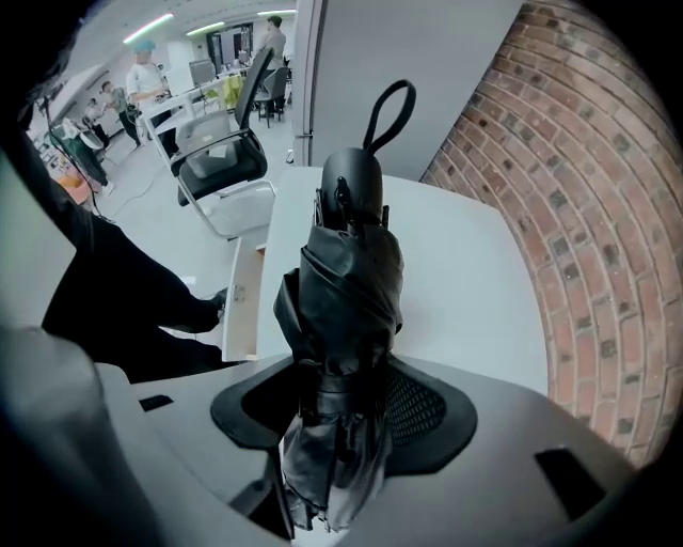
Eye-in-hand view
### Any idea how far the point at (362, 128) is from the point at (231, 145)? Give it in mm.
Approximately 621mm.

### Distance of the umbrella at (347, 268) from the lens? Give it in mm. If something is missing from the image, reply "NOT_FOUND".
The camera is 77mm from the umbrella at (347, 268).

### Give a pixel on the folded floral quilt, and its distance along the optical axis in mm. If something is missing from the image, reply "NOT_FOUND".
NOT_FOUND

